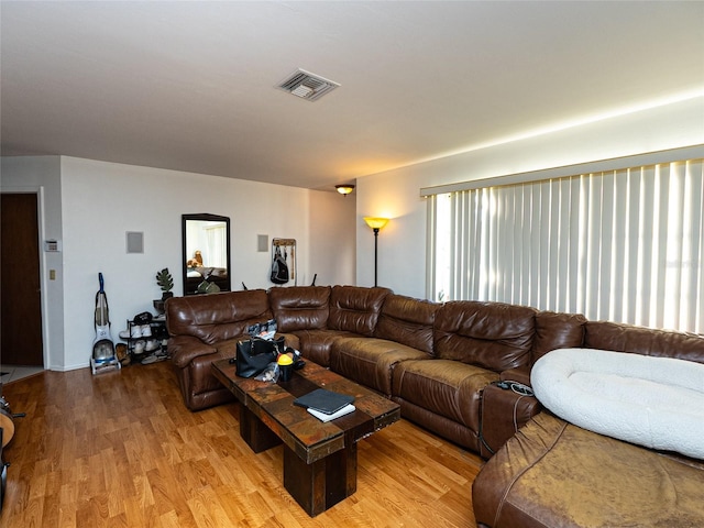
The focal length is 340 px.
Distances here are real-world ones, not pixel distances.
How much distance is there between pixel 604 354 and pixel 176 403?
3.38m

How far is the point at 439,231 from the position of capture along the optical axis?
386cm

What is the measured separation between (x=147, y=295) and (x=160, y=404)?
5.99 feet

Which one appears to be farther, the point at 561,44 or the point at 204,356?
the point at 204,356

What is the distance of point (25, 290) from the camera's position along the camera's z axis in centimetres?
397

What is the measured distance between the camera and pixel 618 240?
257cm

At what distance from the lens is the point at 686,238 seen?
7.47ft

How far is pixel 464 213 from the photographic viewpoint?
3.58 metres

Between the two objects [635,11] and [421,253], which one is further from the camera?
[421,253]

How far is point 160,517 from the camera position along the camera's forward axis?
68.5 inches

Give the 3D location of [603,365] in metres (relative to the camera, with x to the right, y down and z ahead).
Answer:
(1.50, 0.61, 2.01)

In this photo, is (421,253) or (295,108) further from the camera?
(421,253)

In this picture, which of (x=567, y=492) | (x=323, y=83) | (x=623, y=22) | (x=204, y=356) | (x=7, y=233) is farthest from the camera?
(x=7, y=233)

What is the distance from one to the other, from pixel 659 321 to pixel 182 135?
409 centimetres

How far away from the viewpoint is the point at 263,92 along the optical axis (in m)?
2.18

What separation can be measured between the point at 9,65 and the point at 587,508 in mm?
3409

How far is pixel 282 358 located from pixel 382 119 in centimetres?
196

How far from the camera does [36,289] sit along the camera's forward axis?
397cm

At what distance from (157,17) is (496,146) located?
114 inches

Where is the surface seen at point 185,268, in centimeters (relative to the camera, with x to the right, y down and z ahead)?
(-227, 7, 459)

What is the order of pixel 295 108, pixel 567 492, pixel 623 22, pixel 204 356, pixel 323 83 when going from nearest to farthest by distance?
1. pixel 567 492
2. pixel 623 22
3. pixel 323 83
4. pixel 295 108
5. pixel 204 356

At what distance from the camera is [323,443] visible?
161cm

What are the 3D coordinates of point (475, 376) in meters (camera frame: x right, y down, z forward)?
(0.90, 0.82, 2.45)
